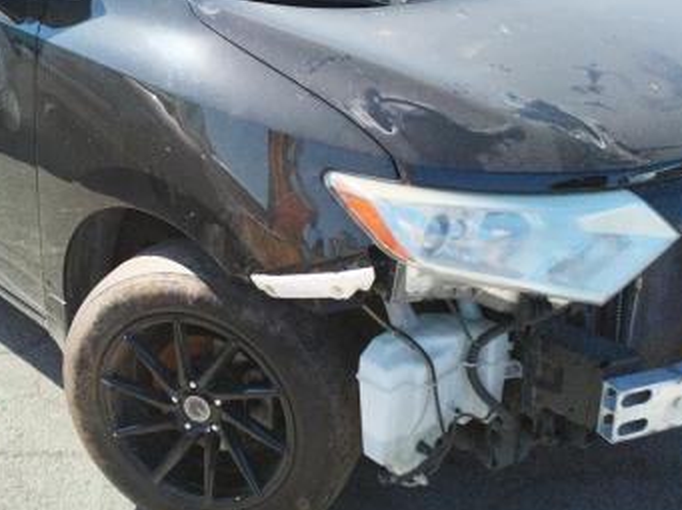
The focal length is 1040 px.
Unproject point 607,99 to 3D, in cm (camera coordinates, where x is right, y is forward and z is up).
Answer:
(55, 223, 33)

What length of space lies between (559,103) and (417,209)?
1.35 ft

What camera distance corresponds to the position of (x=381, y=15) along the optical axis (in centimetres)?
244

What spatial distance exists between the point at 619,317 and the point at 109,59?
4.15ft

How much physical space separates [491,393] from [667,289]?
1.47ft

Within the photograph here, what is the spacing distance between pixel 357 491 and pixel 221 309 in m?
0.86

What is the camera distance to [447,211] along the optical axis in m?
2.01

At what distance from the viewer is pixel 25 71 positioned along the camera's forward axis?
2578mm

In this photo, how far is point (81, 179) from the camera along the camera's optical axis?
2534 mm

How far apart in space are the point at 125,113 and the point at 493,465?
3.71ft

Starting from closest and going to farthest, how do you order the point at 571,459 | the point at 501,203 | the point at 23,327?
the point at 501,203, the point at 571,459, the point at 23,327

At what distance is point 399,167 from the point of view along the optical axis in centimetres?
203

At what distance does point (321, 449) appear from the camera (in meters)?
2.34

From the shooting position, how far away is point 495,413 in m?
2.26

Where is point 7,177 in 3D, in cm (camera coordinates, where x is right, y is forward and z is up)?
(-92, 278, 21)

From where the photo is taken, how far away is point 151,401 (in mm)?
2593

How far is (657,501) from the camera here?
295cm

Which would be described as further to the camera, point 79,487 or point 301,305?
point 79,487

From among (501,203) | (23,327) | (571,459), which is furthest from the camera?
(23,327)

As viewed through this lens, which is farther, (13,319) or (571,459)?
(13,319)

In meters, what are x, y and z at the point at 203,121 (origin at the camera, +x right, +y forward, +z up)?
(-0.29, 2.19, 0.29)

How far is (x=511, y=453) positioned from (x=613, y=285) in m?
0.52

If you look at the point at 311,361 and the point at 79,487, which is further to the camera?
the point at 79,487
